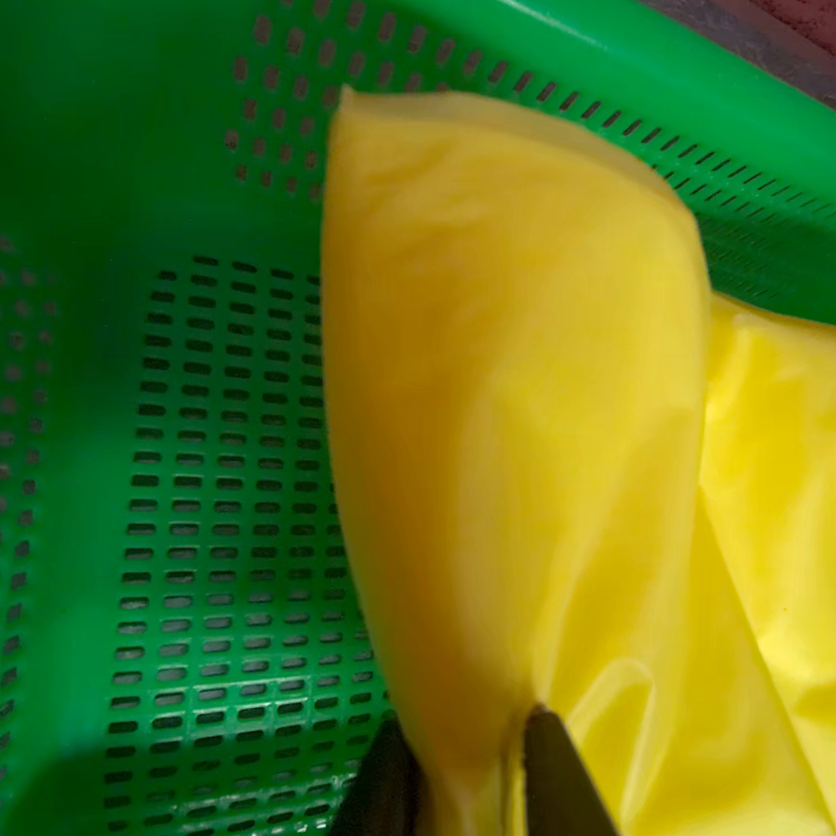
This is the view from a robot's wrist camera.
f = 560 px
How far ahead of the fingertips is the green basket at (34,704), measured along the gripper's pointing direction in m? 0.039 m in the pointing direction.
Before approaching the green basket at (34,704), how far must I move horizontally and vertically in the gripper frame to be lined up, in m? You'd move 0.116 m to the left and 0.041 m down.
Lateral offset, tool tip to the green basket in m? For the green basket: 0.116 m to the left.
